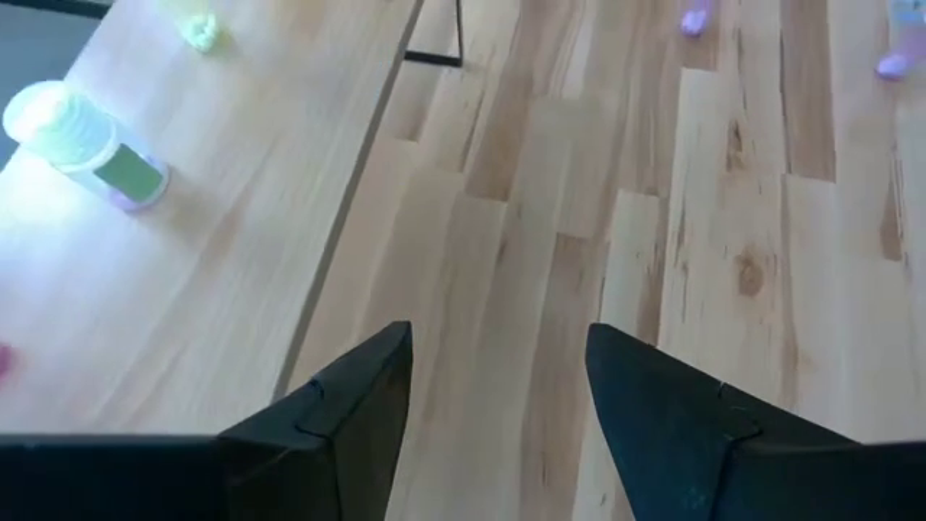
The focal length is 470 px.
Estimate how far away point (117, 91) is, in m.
0.272
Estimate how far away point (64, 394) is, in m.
0.212
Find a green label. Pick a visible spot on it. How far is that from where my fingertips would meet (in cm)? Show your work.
Where the fingertips would meet: pixel (509, 346), depth ~ 11.0 cm
Green label: pixel (126, 172), depth ~ 22.1 cm
Forward = object depth - fingertip depth = 22.1 - 11.0 = 11.1 cm
Right of the fingertips ~ -17.2 cm
Down from the fingertips ~ -6.3 cm
Distance = sqrt(forward**2 + right**2 + down**2) = sqrt(11.1**2 + (-17.2)**2 + (-6.3)**2) = 21.4 cm
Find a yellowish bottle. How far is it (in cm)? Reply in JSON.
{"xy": [197, 31], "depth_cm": 27.6}
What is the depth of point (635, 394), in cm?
8.2
